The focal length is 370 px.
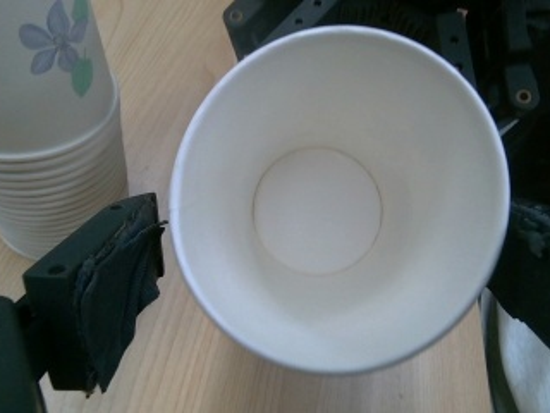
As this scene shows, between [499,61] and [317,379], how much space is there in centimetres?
18.2

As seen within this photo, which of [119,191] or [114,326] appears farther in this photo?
[119,191]

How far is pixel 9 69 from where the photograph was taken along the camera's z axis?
11.5cm

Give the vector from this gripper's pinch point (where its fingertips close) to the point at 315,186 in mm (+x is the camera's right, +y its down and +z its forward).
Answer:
(-1, -8, -3)

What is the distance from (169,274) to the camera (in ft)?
0.740

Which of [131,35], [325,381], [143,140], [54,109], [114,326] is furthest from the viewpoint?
[131,35]

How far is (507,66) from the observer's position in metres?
0.129

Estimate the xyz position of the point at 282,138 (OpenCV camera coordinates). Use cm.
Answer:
(0.2, -1.8, 9.7)

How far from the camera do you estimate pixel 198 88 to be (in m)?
0.314

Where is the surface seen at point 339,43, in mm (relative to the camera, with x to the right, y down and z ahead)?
(13, -33, 75)

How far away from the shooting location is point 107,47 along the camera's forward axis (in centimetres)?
31.4

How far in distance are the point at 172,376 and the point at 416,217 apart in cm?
16.3

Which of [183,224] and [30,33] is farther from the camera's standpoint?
[30,33]

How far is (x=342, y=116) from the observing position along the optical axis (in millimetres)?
91

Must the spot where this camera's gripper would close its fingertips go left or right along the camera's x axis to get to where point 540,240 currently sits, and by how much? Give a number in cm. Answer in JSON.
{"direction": "right", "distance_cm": 4.1}

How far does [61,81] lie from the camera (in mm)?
128

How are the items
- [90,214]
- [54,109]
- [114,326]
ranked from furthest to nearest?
[90,214], [54,109], [114,326]

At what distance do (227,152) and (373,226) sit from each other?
0.160 feet

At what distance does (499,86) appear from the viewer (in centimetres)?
13.1

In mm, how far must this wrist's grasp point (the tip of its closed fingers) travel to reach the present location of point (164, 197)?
165

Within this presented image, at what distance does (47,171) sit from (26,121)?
2.6cm

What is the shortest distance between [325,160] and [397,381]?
0.181 m

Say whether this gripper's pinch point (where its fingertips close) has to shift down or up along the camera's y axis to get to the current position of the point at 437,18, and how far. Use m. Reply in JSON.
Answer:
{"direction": "up", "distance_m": 0.071}

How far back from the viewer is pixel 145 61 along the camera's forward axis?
0.316m

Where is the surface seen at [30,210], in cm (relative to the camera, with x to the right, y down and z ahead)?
(-10.9, 0.2, 16.8)

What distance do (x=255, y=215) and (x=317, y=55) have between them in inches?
1.90

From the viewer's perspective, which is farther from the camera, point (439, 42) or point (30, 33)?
point (439, 42)
